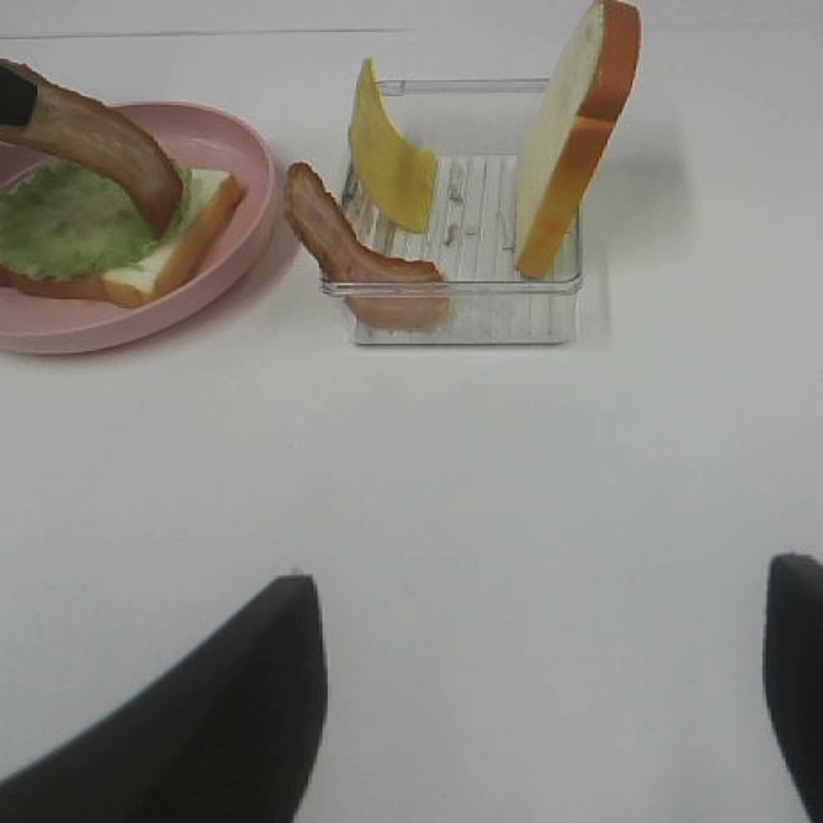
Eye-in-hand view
1. After flipping this image so left swaps with right, is the crust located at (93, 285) on the left or right?
right
2. Is the crust lost if only the left half of the frame is kept?
no
3. From the camera's point of view, which way should the gripper move to reach the bacon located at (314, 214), right or left?
left
